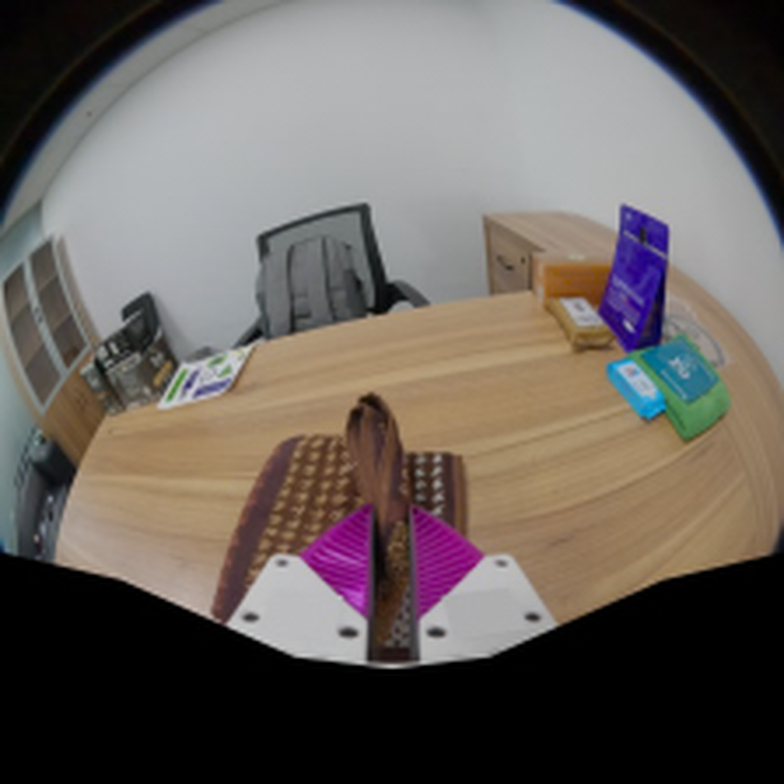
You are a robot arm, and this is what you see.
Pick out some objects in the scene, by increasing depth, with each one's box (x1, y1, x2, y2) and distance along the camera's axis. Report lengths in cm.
1. blue packet: [606, 360, 665, 420]; 26.1 cm
2. brown snack package: [546, 298, 612, 350]; 34.6 cm
3. orange box: [532, 252, 612, 308]; 39.0 cm
4. white green booklet: [158, 346, 252, 410]; 47.8 cm
5. gray backpack: [256, 234, 368, 340]; 83.2 cm
6. wooden drawer cabinet: [483, 214, 616, 294]; 84.9 cm
7. black office chair: [234, 203, 430, 346]; 89.9 cm
8. black office chair: [122, 294, 161, 350]; 135.4 cm

